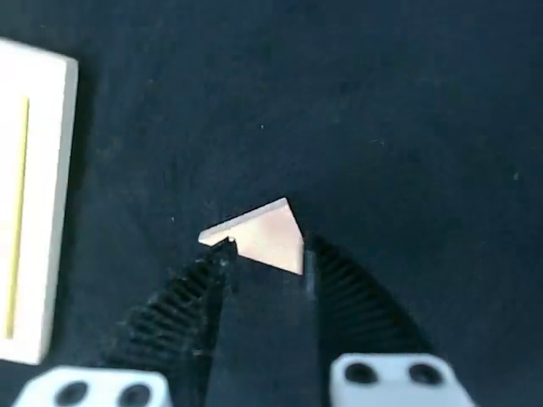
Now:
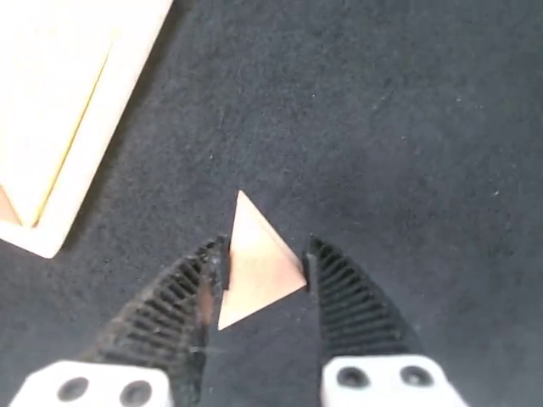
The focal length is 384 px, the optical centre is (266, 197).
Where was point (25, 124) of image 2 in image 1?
out of view
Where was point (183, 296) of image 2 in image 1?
on the gripper
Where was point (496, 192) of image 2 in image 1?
[518, 180]
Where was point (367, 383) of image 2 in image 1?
on the gripper
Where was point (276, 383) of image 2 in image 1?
out of view
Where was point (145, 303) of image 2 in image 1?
on the gripper
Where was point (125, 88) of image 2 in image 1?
[61, 165]
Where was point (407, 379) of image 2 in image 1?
on the gripper
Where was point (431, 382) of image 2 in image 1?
on the gripper
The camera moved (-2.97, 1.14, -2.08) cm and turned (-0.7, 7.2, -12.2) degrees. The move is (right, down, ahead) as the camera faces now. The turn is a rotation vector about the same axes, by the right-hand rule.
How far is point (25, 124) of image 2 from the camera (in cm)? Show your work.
Match in image 1: out of view, so can't triangulate
Depth by eye: about 14.6 cm
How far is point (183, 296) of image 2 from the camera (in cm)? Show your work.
Match in image 1: it moves with the camera, so can't triangulate
Depth by eye: about 9.9 cm
